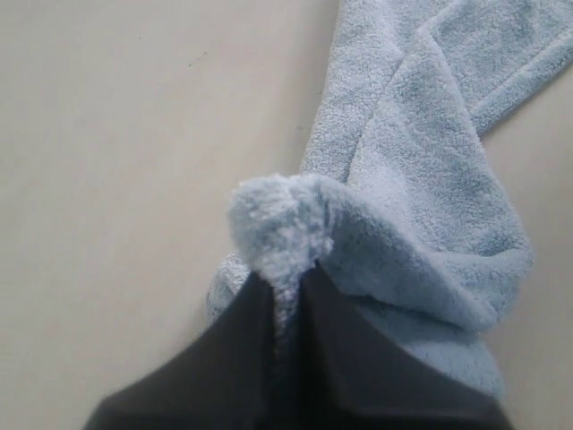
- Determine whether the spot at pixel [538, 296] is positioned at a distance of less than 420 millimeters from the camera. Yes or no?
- Yes
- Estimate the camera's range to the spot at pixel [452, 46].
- 378 millimeters
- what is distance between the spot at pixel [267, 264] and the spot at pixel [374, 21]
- 317 millimeters
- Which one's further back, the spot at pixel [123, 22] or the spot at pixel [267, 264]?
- The spot at pixel [123, 22]
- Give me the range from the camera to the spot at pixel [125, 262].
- 324 millimeters
